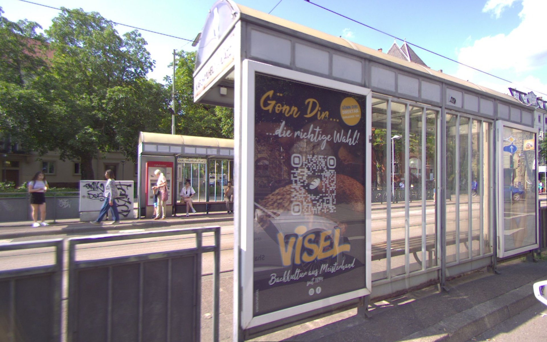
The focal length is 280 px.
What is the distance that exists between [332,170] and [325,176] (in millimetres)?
104

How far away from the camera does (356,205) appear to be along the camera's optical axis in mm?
2604

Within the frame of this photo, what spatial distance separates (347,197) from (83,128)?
68.3 feet

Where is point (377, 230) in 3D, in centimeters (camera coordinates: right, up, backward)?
(287, -153, -785)

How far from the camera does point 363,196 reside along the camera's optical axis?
261 cm

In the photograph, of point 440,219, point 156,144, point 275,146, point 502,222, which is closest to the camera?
point 275,146

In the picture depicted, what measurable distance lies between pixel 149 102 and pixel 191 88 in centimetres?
2017

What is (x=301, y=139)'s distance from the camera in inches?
92.2

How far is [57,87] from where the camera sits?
1789 cm

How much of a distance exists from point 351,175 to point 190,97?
195 cm

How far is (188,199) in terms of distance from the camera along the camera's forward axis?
10662 millimetres

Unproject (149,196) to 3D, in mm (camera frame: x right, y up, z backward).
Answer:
(-4563, -814, -10133)

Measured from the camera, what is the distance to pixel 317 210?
2417 millimetres

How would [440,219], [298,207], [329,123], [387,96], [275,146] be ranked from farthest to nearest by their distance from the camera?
[440,219] → [387,96] → [329,123] → [298,207] → [275,146]

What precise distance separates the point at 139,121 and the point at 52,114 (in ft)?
20.1

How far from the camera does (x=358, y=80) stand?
264 cm

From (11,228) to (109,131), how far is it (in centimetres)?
1720

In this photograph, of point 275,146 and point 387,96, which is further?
point 387,96

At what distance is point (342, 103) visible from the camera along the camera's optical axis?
8.36 feet

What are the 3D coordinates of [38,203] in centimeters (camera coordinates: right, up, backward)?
(-718, -88, -849)

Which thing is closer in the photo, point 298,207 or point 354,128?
point 298,207

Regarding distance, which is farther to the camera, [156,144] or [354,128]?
[156,144]

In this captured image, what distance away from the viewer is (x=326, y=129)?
2469 mm
